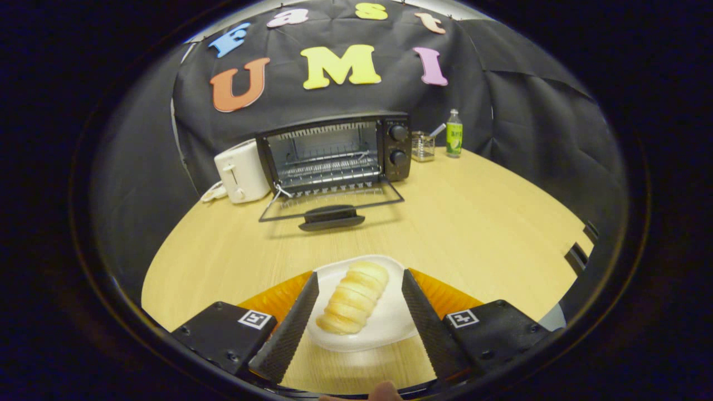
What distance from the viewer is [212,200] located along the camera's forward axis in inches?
18.74

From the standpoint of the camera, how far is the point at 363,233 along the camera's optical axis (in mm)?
294

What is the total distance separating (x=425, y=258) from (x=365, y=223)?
0.127m

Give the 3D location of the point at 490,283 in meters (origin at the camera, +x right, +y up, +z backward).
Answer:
(0.168, -0.113, -0.172)

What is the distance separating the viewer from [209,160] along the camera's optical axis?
2.086 feet

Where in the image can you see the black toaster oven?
(333, 150)

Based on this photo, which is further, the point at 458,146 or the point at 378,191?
the point at 458,146

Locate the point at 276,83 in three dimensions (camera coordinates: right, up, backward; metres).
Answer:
(-0.365, 0.619, -0.537)

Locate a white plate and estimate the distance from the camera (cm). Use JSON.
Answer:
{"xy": [390, 325], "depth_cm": 15.0}

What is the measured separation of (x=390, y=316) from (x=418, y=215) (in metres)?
0.209

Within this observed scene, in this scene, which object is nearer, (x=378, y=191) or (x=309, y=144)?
(x=378, y=191)

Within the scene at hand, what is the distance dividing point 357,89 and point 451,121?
0.425m

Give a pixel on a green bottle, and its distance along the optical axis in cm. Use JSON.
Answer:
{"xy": [454, 133], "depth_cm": 52.5}

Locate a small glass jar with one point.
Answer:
(422, 146)

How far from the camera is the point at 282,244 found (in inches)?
11.21

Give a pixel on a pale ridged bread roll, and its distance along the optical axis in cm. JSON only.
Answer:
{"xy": [352, 298], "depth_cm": 15.4}

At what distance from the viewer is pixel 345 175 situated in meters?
0.421

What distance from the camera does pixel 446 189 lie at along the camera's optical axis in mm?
387

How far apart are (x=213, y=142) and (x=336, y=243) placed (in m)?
0.846

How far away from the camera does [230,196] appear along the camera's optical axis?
1.324ft

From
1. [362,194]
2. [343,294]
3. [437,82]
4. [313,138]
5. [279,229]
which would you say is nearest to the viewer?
[343,294]

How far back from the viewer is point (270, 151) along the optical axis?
0.343 metres

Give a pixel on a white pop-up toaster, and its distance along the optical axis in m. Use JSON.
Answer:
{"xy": [241, 171], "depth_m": 0.368}
